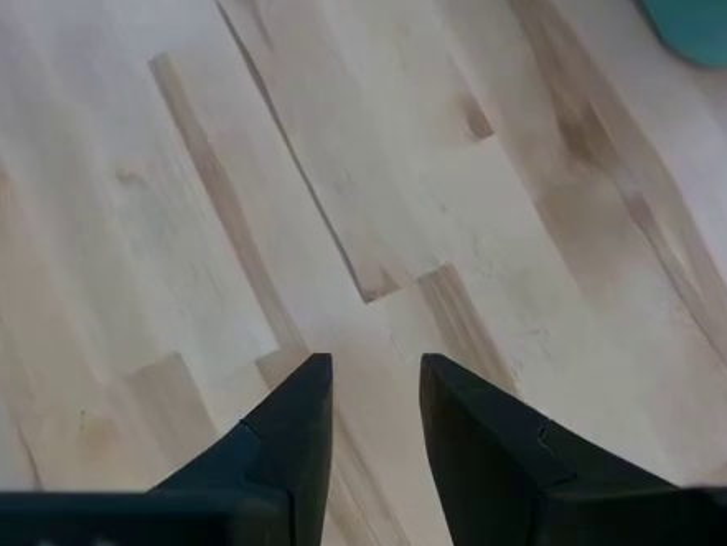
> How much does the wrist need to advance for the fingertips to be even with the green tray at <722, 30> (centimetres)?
14.9 cm.
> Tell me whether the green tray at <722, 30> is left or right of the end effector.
Right.
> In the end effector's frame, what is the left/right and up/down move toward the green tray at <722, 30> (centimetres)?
Right by 14.9 cm; up by 8.0 cm.
